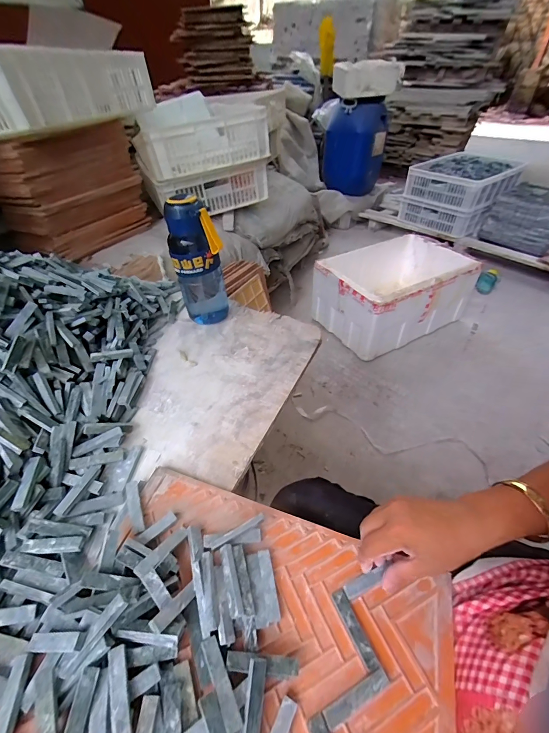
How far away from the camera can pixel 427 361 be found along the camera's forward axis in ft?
3.84

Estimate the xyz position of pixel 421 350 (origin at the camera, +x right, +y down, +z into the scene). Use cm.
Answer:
(55.0, -6.0, 122.1)

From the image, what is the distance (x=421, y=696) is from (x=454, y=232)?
210.2 cm

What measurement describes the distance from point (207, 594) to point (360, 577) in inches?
6.17

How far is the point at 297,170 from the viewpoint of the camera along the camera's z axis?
2.15 m

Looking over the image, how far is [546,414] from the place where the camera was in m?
1.02

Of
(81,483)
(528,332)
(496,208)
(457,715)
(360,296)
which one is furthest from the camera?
(496,208)

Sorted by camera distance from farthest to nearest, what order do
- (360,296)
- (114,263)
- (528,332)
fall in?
(528,332)
(360,296)
(114,263)

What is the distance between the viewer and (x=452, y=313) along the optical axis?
1.37 m

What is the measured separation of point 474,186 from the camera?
5.508 feet

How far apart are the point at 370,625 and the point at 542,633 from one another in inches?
5.59

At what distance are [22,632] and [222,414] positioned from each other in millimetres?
299

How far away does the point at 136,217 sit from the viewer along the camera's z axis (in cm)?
102.2

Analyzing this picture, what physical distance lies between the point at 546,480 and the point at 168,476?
40.7 centimetres

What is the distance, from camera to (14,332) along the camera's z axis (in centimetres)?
46.5

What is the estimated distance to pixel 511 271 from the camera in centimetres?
165.8

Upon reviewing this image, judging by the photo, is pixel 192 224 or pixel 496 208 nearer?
pixel 192 224

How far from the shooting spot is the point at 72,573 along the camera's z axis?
330 millimetres

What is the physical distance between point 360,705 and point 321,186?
261.8cm

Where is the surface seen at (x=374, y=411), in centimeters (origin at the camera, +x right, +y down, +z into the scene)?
(32.1, 14.5, 104.4)

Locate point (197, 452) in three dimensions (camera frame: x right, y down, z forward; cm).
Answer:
(-10.5, 11.6, 44.1)

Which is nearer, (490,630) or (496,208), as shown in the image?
(490,630)

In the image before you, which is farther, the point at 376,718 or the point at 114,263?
the point at 114,263
